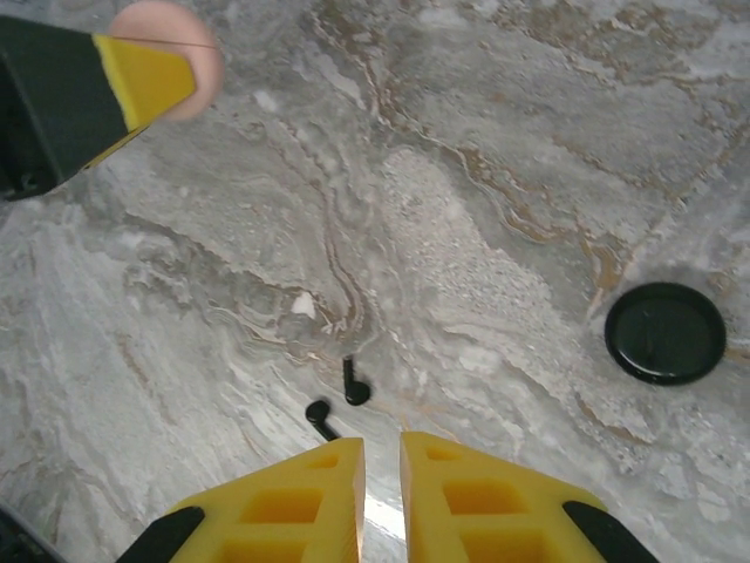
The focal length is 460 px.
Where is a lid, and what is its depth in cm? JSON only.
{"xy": [665, 333], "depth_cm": 20.8}
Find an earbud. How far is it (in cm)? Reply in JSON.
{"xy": [316, 413], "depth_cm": 30.8}
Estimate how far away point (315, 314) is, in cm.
32.8
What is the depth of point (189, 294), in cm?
39.7
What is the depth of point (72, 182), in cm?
51.7
